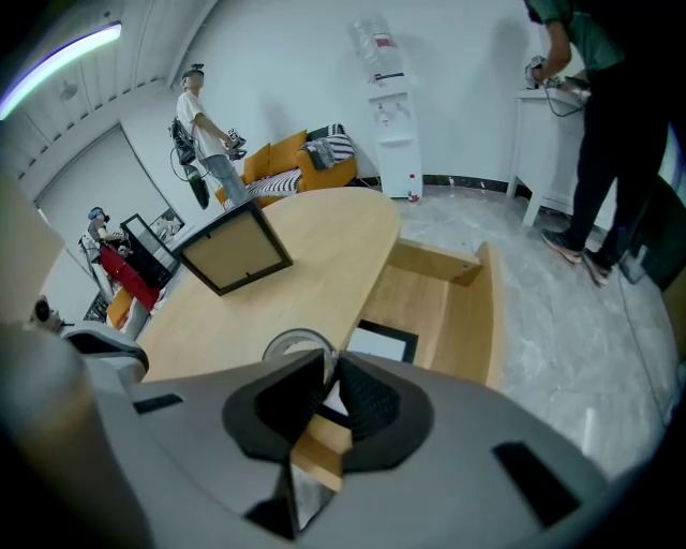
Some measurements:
| the spot at <372, 326> observed depth | 10 inches. |
| estimated 3D distance, the spot at <384, 173> to the spot at <468, 177> | 29 inches. |
| which farther the spot at <419, 204> or the spot at <376, 352> | The spot at <419, 204>. |
| the spot at <351, 251> z distance from camera | 9 inches. |
| greater camera distance (the spot at <468, 177>, the spot at <230, 266>) | The spot at <468, 177>. |
| range the spot at <230, 266> to the spot at <351, 251> | 7 inches. |
